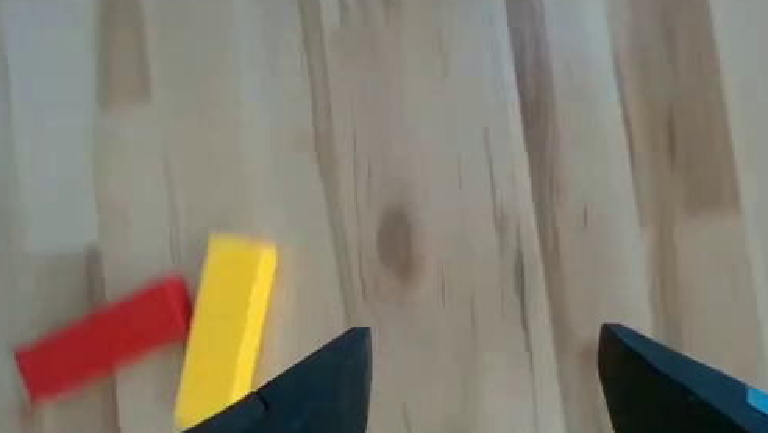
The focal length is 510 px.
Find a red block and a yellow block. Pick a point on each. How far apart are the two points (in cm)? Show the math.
Red block: at (142, 322), depth ≈ 23.9 cm
Yellow block: at (239, 266), depth ≈ 22.9 cm
Offset across the image ≈ 5.7 cm
Depth offset = 23.9 - 22.9 = 1.0 cm
Straight-line distance = √(offset across the image² + depth offset²) = √(5.7² + 1.0²) = 5.8 cm
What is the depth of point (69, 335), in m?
0.244
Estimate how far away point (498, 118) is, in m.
0.230
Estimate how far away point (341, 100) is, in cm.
24.1
